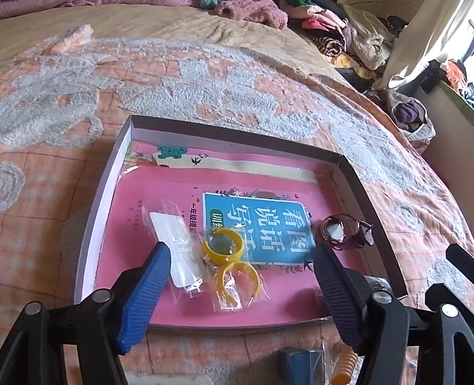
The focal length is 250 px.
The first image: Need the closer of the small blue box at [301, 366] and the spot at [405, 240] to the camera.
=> The small blue box at [301, 366].
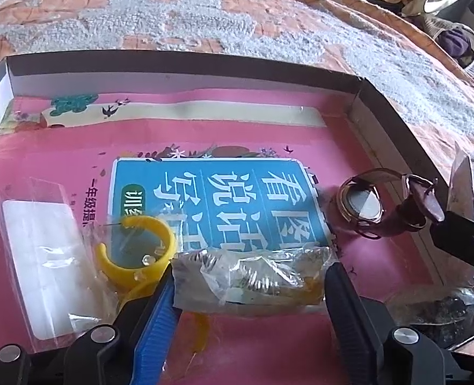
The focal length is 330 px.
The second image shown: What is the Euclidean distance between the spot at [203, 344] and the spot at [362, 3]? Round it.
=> 71 centimeters.
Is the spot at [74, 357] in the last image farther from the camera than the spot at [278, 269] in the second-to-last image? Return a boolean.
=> False
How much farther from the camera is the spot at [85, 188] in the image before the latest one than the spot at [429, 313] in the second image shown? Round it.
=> 10 centimeters.
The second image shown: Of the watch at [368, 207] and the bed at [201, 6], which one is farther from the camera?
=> The bed.
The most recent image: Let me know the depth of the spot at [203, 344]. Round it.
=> 13 centimeters.
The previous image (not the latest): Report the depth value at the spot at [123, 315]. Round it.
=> 7 centimeters.
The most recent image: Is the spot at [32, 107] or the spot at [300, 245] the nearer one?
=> The spot at [300, 245].
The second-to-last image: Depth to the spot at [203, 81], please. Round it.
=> 46 centimeters.
